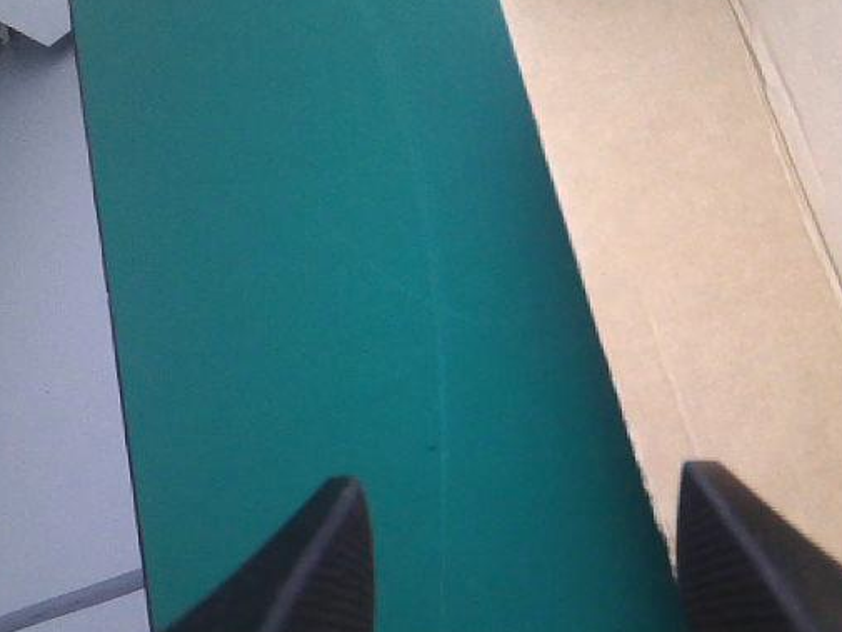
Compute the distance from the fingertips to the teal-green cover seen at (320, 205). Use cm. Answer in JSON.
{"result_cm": 33}
